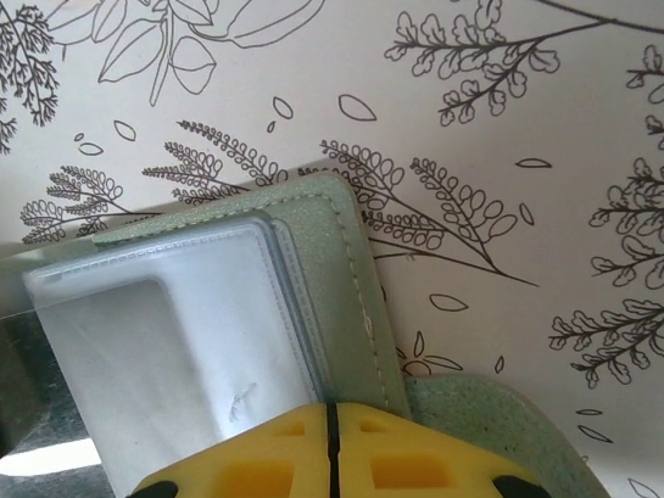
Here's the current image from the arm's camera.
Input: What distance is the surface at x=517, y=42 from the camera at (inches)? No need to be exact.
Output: 3in
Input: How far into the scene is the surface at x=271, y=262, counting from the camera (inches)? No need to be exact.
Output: 3in
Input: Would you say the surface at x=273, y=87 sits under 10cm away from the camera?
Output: yes
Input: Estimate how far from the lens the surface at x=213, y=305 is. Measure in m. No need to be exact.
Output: 0.09m
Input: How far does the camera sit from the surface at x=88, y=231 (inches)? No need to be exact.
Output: 4in
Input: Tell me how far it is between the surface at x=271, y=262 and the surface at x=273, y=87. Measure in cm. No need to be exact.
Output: 3cm
